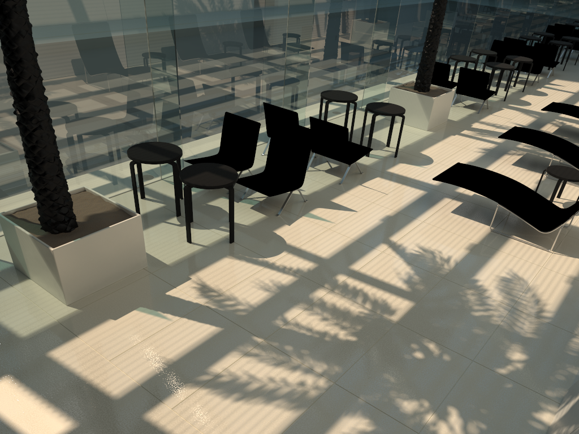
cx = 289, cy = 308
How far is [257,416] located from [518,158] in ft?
25.7

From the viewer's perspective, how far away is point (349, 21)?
935cm

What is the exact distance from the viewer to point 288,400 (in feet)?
13.5

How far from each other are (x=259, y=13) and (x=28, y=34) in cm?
462

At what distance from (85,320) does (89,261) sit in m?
0.59

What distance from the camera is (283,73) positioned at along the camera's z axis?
8.51m

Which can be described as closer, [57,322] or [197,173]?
[57,322]

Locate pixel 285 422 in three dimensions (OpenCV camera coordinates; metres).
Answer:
(-0.03, 0.91, 3.94)

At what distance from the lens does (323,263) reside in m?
5.85

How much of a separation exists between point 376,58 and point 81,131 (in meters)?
6.83

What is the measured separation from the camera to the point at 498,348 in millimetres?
4839

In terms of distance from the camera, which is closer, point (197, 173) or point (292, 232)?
point (197, 173)

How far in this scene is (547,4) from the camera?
1725cm

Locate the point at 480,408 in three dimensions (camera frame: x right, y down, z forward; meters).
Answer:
(1.63, 0.85, 4.20)

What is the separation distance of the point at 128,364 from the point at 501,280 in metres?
4.27

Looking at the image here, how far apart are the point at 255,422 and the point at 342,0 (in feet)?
27.2

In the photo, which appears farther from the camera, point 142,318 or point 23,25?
point 142,318

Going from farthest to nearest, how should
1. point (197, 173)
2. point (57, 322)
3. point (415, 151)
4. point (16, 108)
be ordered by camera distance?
point (415, 151), point (197, 173), point (57, 322), point (16, 108)

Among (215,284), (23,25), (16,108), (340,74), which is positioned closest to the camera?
(23,25)

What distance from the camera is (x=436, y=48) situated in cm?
976

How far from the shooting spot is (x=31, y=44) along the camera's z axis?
12.8ft

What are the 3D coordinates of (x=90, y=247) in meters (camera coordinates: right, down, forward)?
(-1.95, -0.60, 4.83)

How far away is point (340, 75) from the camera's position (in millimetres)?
9857
